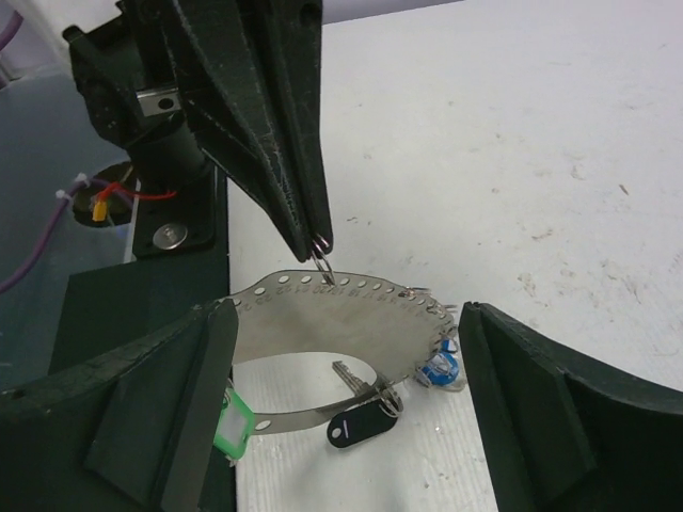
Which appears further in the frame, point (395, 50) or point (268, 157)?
point (395, 50)

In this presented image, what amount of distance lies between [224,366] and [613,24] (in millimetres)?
651

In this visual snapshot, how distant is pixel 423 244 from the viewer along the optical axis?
1.247 feet

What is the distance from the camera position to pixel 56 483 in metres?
0.064

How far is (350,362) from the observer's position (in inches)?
12.69

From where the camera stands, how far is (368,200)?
1.370ft

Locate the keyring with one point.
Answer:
[356, 320]

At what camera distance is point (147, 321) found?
359mm

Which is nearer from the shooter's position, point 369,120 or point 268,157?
point 268,157

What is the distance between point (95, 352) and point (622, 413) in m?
0.364

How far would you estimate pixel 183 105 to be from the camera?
18.5 centimetres

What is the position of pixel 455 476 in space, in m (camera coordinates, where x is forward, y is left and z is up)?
(0.271, -0.067, -0.131)

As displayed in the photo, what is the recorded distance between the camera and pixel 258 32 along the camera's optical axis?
0.151 metres

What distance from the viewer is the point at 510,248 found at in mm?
369

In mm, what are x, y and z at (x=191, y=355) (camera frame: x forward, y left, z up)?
(114, 37, -24)

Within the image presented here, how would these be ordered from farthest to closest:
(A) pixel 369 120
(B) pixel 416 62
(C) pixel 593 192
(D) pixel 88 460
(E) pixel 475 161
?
(B) pixel 416 62 → (A) pixel 369 120 → (E) pixel 475 161 → (C) pixel 593 192 → (D) pixel 88 460

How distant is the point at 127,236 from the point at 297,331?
293 millimetres

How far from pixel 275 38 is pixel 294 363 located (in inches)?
9.10
